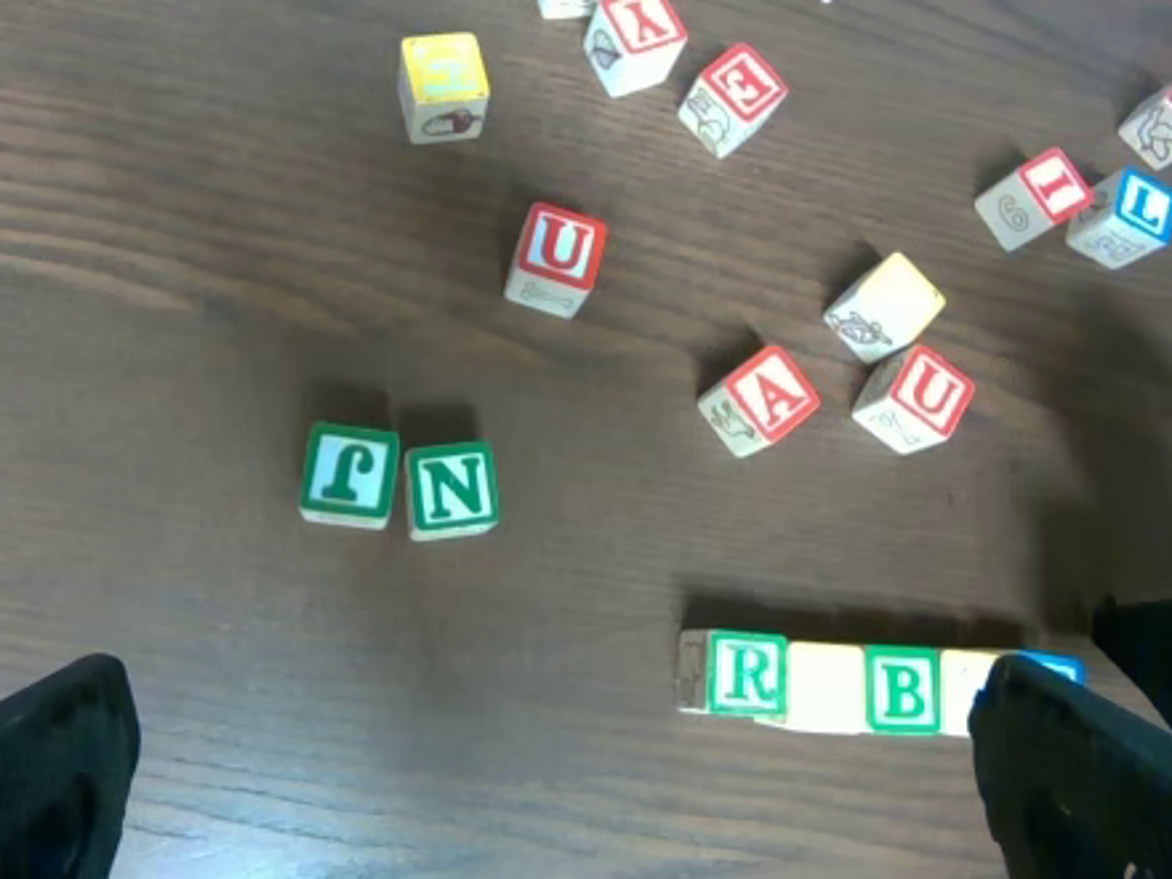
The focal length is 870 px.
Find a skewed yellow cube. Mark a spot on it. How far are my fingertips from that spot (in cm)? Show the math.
Where the fingertips would meet: pixel (537, 707), depth ≈ 9.5 cm
Skewed yellow cube: pixel (443, 75), depth ≈ 33.9 cm
Forward = object depth − fingertip depth = 33.9 − 9.5 = 24.4 cm
Right of the fingertips ≈ -3.9 cm
Down from the fingertips ≈ -16.1 cm
Straight-line distance = √(forward² + right² + down²) = √(24.4² + (-3.9)² + (-16.1)²) = 29.5 cm
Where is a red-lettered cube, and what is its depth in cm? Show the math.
Location: (763, 400)
Edge pixels: (720, 433), (801, 372)
Size in the image = √((801 − 720)² + (433 − 372)²) = 101 px
True size ≈ 3.9 cm
Depth = focal length × true size ÷ size in the image = 870 × 3.9 ÷ 101 = 33.6 cm
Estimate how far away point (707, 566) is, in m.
0.341
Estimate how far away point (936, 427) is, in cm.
34.4
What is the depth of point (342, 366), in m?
0.332
